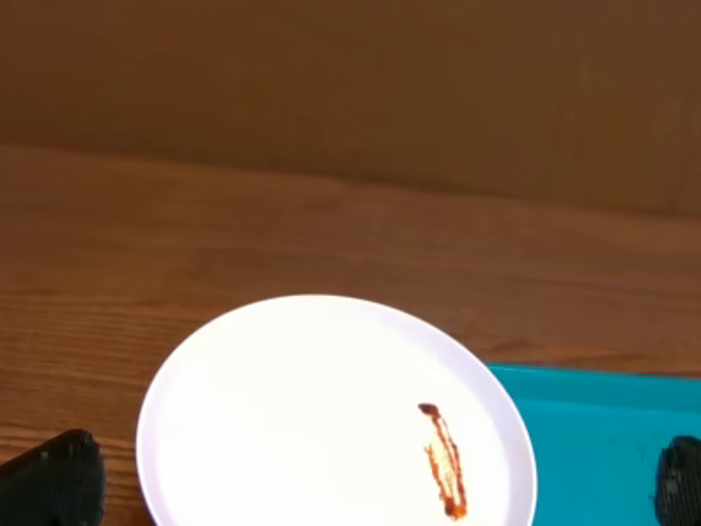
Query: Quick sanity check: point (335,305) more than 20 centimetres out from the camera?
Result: Yes
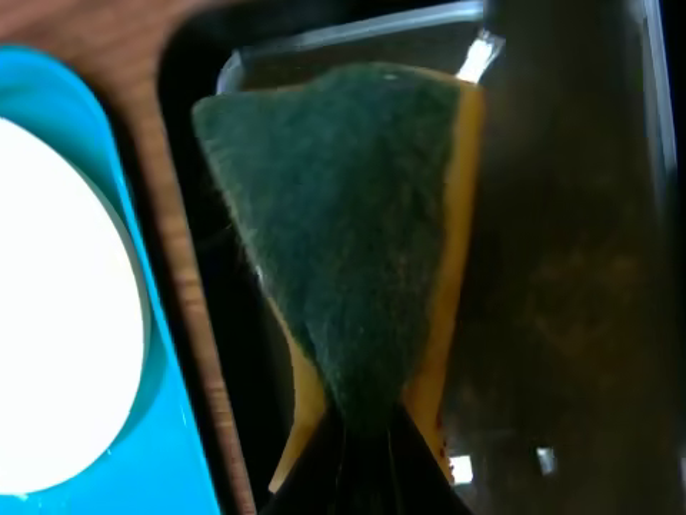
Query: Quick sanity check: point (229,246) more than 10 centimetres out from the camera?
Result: Yes
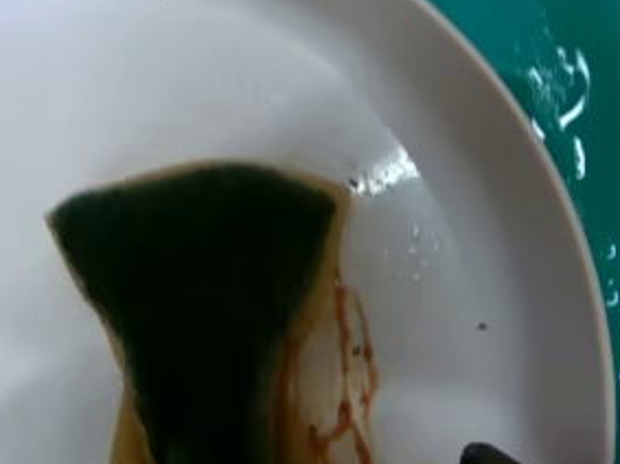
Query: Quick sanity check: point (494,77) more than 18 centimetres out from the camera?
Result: No
